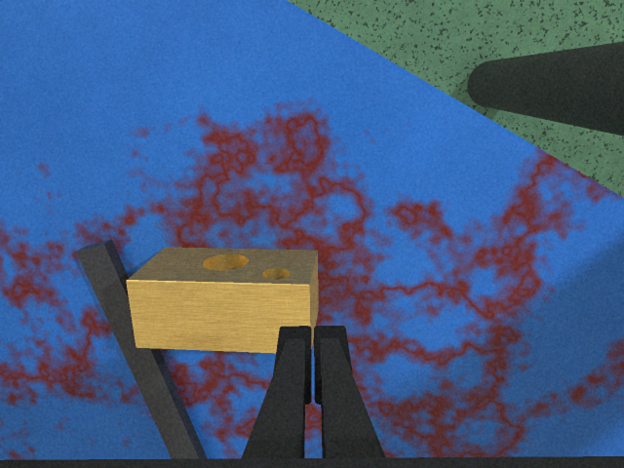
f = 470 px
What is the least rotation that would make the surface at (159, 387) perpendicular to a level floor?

90 deg.

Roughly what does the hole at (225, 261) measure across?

26 mm.

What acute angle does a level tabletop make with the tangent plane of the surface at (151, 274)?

90 deg.

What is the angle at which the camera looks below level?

71 deg.

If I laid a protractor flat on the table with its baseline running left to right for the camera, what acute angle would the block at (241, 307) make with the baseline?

1 deg.

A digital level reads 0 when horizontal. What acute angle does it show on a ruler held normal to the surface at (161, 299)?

90 deg.

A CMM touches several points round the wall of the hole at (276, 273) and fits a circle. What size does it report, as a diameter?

15 mm.

